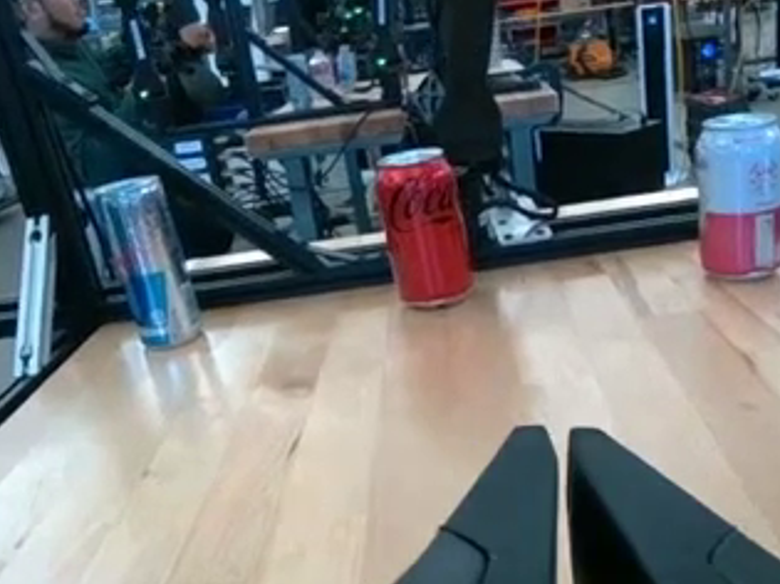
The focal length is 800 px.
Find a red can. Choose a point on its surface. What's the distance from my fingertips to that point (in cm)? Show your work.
Where the fingertips would meet: pixel (553, 470), depth ≈ 10.9 cm
Red can: pixel (419, 209), depth ≈ 62.8 cm
Forward = object depth − fingertip depth = 62.8 − 10.9 = 51.9 cm
Right of the fingertips ≈ -5.5 cm
Down from the fingertips ≈ -11.8 cm
Distance = √(forward² + right² + down²) = √(51.9² + (-5.5)² + (-11.8)²) = 53.5 cm
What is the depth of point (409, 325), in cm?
63.5
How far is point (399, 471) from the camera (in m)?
0.433
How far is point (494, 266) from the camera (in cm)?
74.0
